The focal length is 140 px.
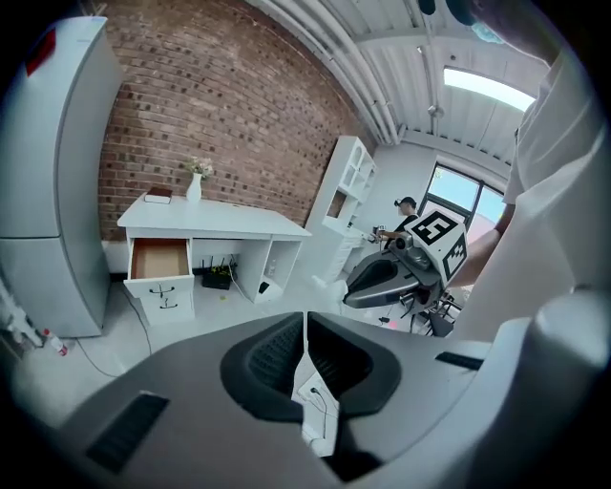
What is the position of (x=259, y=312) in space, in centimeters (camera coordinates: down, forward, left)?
(67.8, 128.6, 48.4)

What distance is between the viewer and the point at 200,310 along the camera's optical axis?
0.999 meters

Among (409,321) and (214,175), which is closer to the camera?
(214,175)

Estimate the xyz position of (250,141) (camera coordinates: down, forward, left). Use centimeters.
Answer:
(-97.3, 115.6, 55.6)

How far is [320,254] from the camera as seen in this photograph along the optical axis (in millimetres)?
2030

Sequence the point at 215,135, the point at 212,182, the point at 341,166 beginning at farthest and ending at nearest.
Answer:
the point at 341,166 → the point at 212,182 → the point at 215,135

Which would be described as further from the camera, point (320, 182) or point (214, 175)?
point (320, 182)

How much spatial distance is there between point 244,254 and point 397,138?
10.704ft

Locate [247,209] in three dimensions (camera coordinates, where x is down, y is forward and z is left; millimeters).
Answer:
(-342, 1368, 615)

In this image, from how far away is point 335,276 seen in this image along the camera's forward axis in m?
2.280

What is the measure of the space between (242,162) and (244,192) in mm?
302

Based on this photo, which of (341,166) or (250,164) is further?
(341,166)

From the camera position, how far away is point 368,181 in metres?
2.515

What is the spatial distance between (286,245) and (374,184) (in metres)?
2.344

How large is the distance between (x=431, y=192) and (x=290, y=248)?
308.0cm

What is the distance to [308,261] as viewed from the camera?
7.058 ft

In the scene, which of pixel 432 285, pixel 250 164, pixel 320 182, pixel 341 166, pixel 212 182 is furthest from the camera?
pixel 320 182

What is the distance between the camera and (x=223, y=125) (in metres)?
0.920

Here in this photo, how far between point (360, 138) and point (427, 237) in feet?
9.192

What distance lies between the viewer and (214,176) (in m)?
1.100

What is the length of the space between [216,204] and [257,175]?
21.24 inches

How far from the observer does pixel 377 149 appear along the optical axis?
2.613 meters

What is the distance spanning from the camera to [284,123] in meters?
1.256
